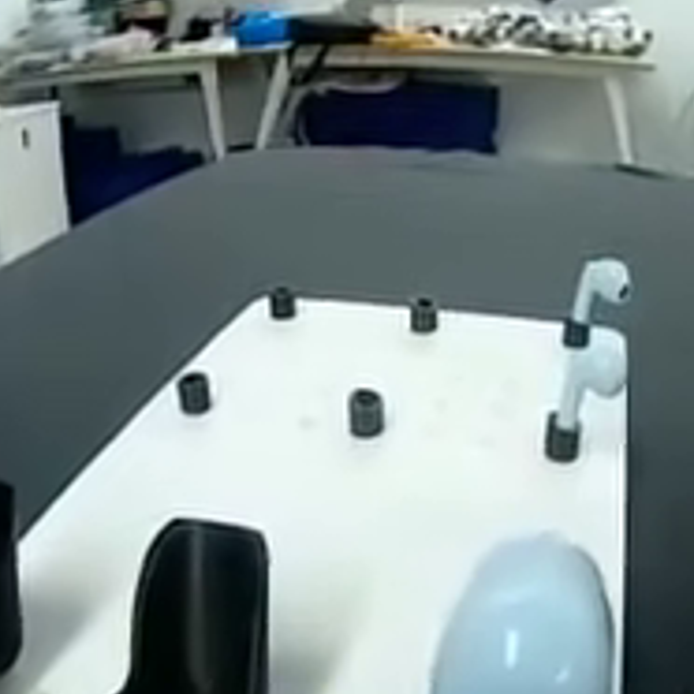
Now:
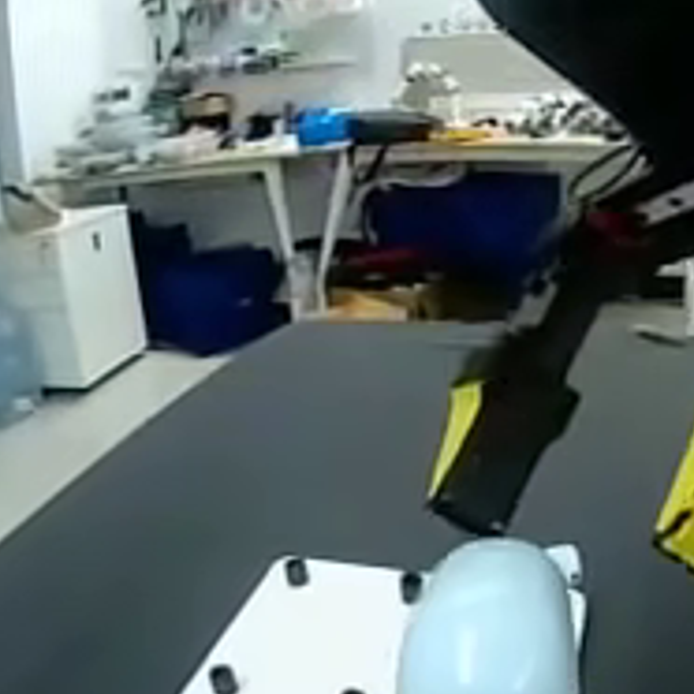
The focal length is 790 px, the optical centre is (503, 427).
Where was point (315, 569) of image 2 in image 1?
[303, 304]
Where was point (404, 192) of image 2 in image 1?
[341, 97]
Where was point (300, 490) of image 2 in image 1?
[272, 255]
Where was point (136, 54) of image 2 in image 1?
out of view
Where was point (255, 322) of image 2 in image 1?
hidden
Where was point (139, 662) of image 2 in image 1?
[79, 400]
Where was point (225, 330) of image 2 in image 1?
hidden
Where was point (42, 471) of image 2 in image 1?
out of view
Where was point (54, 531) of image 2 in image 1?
out of view
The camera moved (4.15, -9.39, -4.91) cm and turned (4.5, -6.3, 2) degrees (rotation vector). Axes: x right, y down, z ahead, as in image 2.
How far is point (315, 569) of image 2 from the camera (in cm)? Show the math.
Match in image 1: (303, 304)
Lens distortion: too large to triangulate
Depth ≈ 38.6 cm
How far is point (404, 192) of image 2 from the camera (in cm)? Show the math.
Match in image 1: (341, 97)
Lens distortion: too large to triangulate
Depth ≈ 279.1 cm
